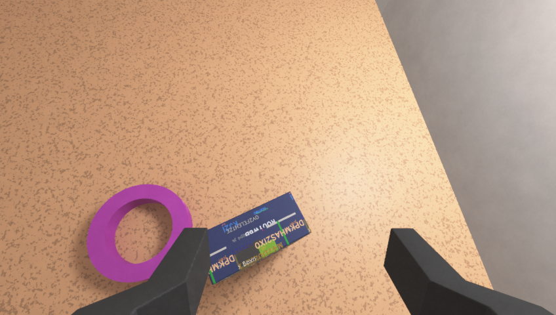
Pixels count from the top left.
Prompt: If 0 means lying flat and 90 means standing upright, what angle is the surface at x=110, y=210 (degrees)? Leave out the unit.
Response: 0

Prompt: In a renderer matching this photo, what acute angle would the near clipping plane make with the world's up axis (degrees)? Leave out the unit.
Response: 65

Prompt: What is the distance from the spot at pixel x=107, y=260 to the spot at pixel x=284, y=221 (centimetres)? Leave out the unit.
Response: 22.1

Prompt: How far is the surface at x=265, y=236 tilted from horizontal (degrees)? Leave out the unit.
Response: 0

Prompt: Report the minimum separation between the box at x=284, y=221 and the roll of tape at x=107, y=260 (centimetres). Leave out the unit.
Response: 3.5

